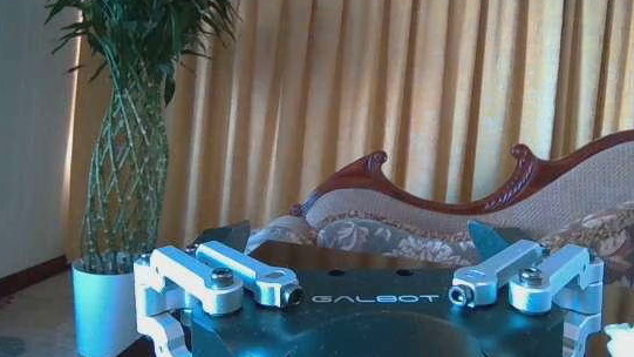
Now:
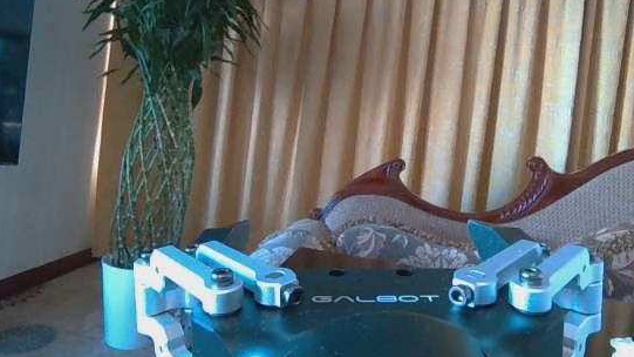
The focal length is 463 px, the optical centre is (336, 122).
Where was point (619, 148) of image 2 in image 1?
[602, 133]
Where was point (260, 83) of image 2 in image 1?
[237, 78]
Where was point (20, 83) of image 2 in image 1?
out of view
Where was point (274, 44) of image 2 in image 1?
[251, 37]
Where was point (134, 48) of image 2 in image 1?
[100, 43]
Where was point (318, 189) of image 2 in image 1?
[299, 185]
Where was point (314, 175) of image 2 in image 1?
[295, 171]
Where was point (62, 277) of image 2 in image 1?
[34, 286]
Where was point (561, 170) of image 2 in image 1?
[546, 157]
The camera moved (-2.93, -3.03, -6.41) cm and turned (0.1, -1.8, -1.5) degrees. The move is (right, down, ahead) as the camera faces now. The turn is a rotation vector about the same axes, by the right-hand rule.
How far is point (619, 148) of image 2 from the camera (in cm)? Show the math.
In image 1: (602, 133)
Lens distortion: small
Corrected for the turn = (602, 133) rotated by (-0.1, 1.8, 1.5) degrees = (621, 141)
Disparity in y = 141 − 148 = -7 px, too small to triangulate
Depth ≈ 233.8 cm
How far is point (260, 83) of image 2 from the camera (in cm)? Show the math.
In image 1: (237, 78)
Lens distortion: small
Corrected for the turn = (237, 78) rotated by (-0.1, 1.8, 1.5) degrees = (253, 77)
Disparity in x = 253 − 260 = -7 px, too small to triangulate
Depth ≈ 263.9 cm
